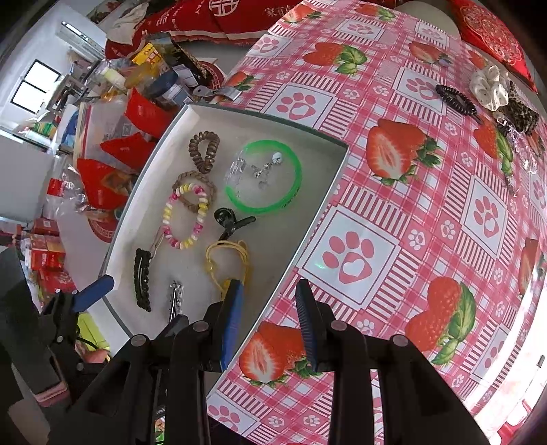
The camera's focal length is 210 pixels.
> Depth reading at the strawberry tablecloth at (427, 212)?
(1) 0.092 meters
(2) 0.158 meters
2
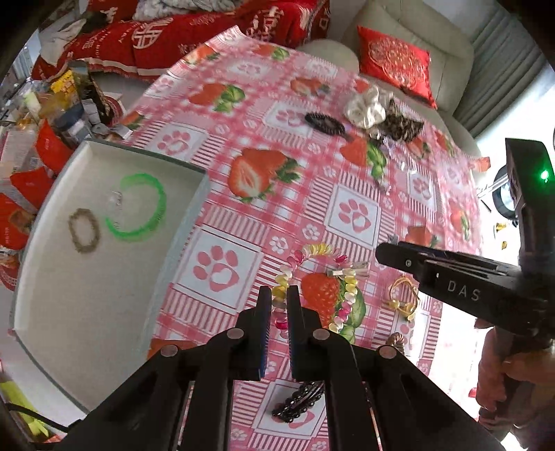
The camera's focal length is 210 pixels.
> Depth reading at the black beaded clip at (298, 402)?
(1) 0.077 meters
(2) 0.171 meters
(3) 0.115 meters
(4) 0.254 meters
2
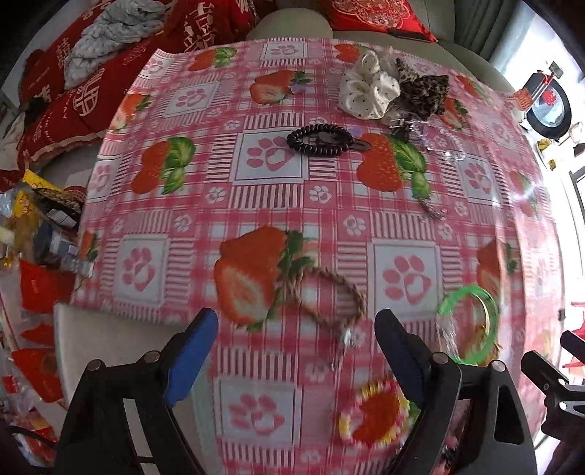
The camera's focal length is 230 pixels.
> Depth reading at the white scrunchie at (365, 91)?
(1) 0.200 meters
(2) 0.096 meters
1
